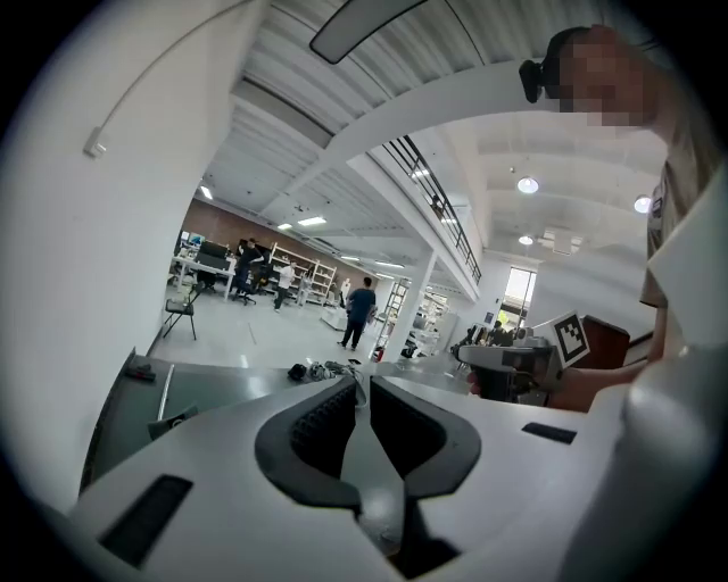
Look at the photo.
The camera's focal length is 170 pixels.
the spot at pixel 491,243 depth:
6437 mm
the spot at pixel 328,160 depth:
1637 mm
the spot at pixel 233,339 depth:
2354 mm
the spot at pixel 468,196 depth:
4275 mm
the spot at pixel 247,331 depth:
2810 mm
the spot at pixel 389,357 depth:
3214 mm
